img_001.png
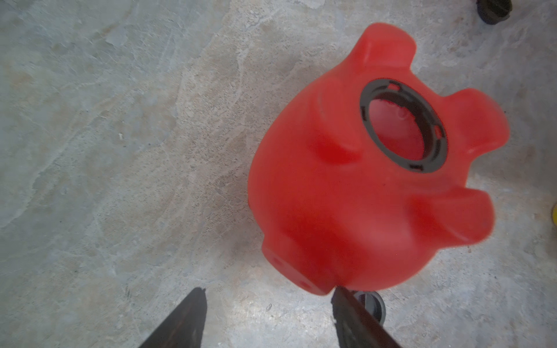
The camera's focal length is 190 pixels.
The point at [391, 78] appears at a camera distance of 96 millimeters.
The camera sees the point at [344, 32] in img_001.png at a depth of 183 millimeters.
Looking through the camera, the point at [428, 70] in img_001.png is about 191 millimeters away.
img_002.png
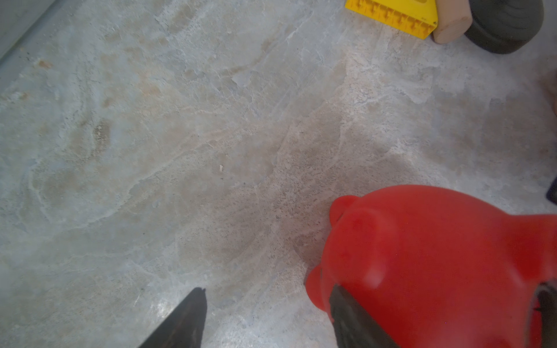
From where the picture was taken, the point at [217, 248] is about 148 millimeters away.
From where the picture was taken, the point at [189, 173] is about 153 millimeters away.
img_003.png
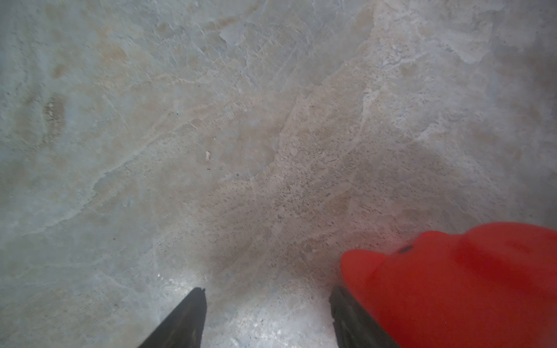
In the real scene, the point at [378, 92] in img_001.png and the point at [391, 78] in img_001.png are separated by 12 millimeters, point to point.
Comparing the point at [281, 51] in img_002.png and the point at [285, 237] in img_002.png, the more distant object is the point at [281, 51] in img_002.png.
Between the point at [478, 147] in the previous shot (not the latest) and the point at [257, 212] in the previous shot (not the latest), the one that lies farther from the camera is the point at [478, 147] in the previous shot (not the latest).
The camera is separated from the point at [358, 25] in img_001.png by 186 millimeters.
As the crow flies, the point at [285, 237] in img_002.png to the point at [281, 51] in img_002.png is 158 millimeters.
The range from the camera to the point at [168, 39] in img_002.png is 167 millimeters.
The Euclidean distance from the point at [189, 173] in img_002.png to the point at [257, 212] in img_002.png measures 61 millimeters.
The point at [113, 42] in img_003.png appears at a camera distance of 121 millimeters.
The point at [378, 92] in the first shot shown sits 93 millimeters from the camera.
